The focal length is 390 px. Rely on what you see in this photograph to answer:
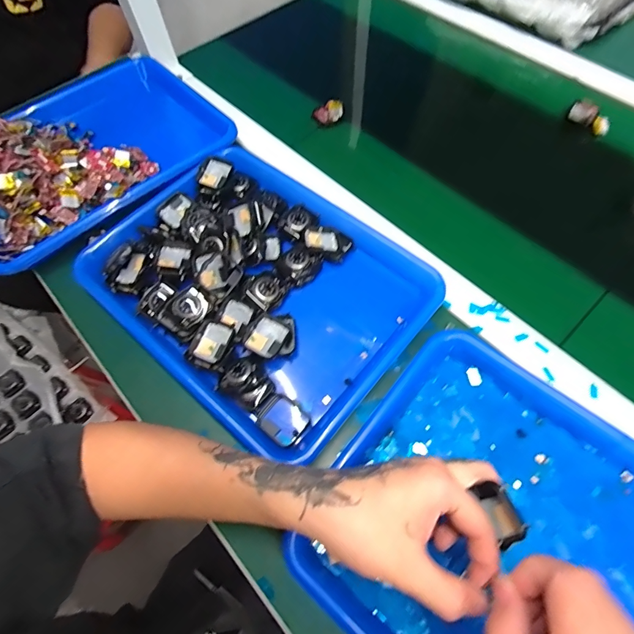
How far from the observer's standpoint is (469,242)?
1.03m

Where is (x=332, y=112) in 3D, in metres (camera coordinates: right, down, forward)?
(0.021, -0.280, 0.529)

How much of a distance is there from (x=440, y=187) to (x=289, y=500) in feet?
3.06

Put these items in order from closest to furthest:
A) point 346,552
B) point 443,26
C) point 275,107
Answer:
point 346,552
point 443,26
point 275,107

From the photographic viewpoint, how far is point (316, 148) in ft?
3.01

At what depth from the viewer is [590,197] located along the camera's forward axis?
86.8 cm

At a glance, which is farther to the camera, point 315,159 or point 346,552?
point 315,159

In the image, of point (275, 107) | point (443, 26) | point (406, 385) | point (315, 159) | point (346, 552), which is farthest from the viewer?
point (315, 159)

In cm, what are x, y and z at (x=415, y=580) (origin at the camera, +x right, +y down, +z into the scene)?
(5.5, 14.6, 21.5)

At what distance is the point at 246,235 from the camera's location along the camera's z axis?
0.42m

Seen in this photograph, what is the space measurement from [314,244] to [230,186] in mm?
137

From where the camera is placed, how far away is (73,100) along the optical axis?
0.55m

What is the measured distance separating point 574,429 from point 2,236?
24.67 inches

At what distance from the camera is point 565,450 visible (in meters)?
0.33

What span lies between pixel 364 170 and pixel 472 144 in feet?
0.86

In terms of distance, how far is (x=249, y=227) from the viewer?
0.43 metres

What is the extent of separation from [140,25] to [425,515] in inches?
26.63

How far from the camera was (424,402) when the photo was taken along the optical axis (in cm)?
35.7

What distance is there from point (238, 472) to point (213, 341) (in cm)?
15.3

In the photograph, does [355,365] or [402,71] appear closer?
[355,365]

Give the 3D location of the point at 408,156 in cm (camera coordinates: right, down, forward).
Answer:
(23.1, -40.4, 97.6)

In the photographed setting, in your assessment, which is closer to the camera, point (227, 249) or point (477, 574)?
point (477, 574)

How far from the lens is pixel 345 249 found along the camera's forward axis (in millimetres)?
425
